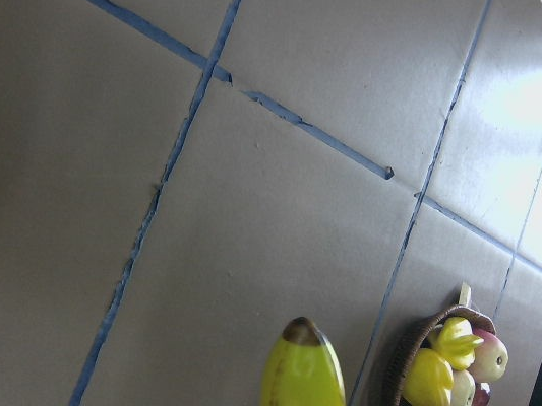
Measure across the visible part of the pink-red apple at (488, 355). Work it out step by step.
True size ≈ 7.1 cm
Edges: (485, 382), (492, 334)
Size in the image = √((492 - 485)² + (382 - 334)²) = 49 px
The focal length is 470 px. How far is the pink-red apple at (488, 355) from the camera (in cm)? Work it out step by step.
Distance from the camera = focal length · true size / size in the image = 470 · 7.1 / 49 = 68.1 cm
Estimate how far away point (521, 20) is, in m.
0.751
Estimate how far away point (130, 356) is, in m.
0.393
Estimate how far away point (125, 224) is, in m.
0.370
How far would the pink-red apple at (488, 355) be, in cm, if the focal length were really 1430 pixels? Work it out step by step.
Distance from the camera = focal length · true size / size in the image = 1430 · 7.1 / 49 = 207.2 cm
